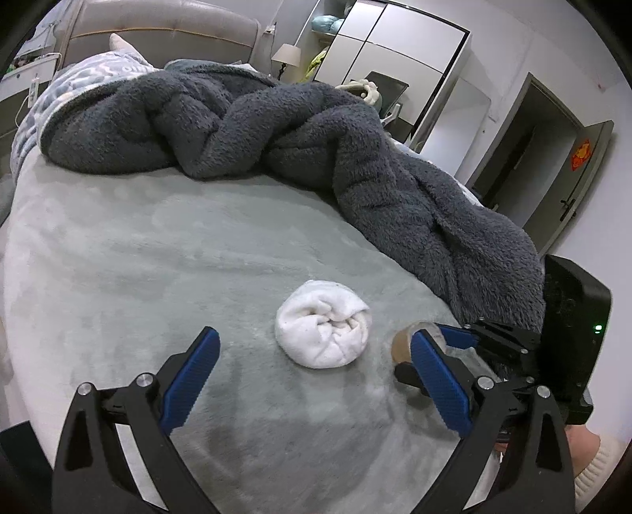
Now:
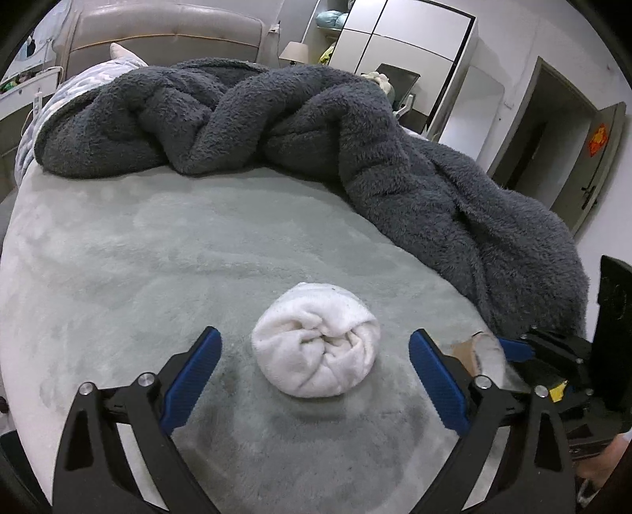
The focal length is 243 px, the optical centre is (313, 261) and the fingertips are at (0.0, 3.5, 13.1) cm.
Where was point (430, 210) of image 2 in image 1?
[411, 222]
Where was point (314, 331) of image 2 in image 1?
[324, 317]
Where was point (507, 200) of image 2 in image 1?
[478, 216]
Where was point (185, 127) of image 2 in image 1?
[197, 134]
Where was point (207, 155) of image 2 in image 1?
[216, 162]
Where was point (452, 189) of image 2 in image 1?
[431, 204]
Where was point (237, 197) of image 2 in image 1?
[246, 202]
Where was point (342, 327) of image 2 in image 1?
[346, 313]
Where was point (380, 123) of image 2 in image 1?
[373, 145]
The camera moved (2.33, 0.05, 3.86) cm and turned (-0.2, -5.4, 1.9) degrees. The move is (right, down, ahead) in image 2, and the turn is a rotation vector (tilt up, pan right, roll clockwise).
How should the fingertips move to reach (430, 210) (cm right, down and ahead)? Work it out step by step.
Match in image 1: (411, 222)
Lens distortion: too large to triangulate
Depth by eye ≈ 24.8 cm
Right of the camera ≈ 13.2 cm
Down from the camera ≈ -5.8 cm
Offset = (right, down, depth) − fingertips = (13.2, -5.8, 24.8) − (0.0, 3.5, 13.1) = (13.2, -9.3, 11.7) cm
If I closed now, would that point be between the fingertips? no
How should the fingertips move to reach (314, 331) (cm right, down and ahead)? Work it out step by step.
Match in image 1: (324, 317)
Lens distortion: small
Without the rotation = (324, 317) rotated by (0.2, 5.4, -1.9) degrees = (349, 316)
Disparity in x = 349 − 314 = 35 px
Pixels from centre = 349 − 313 = 36 px
Depth = (focal length × move right − pixels from centre × move ahead) / disparity = (243 × 2.33 − 36 × 3.86) / 35 = (566.19 − 138.96) / 35 = 427.23 / 35 = 12.2 cm
Right of the camera = (x − centre x) × depth / focal length = (314 − 313) × 12.2 / 243 = 0.1 cm
Down from the camera = (y − centre y) × depth / focal length = (331 − 261) × 12.2 / 243 = 3.5 cm
Offset = (right, down, depth) − fingertips = (0.1, 3.5, 12.2) − (0.0, 3.5, 13.1) = (0.1, 0.0, -0.9) cm
If I closed now, would that point be between the fingertips? yes
